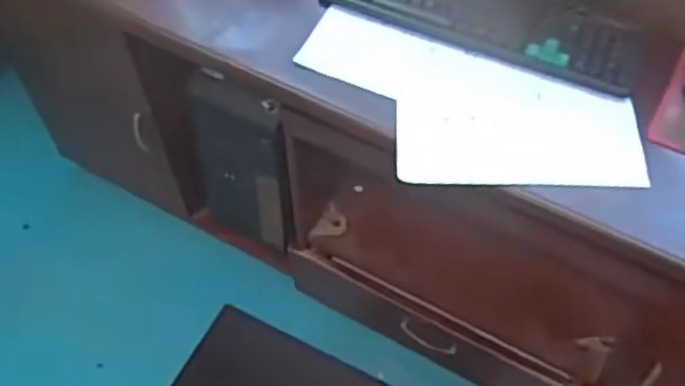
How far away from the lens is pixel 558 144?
92.2 cm

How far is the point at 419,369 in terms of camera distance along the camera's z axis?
1.36 metres

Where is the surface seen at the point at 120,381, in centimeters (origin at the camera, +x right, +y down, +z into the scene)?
(-41.8, 35.9, 144.2)

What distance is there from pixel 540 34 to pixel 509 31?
0.132 ft

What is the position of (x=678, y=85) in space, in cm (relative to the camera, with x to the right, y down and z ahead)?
(42.5, -13.5, 95.0)

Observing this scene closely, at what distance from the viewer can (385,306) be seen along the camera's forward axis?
50.89 inches

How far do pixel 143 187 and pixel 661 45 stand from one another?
99.4 cm

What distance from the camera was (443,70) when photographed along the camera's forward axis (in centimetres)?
97.3

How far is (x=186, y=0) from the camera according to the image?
1152mm

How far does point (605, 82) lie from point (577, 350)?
500mm

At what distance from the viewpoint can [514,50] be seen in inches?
38.74

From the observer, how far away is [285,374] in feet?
3.28

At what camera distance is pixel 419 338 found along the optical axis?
4.218ft

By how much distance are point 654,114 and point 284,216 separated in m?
0.64

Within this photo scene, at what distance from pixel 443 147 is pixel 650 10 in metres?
0.35

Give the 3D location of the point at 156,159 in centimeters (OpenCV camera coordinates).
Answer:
(-33.4, -5.8, 138.7)

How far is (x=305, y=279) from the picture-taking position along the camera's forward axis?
4.435 ft

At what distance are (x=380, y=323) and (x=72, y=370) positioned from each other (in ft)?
1.96
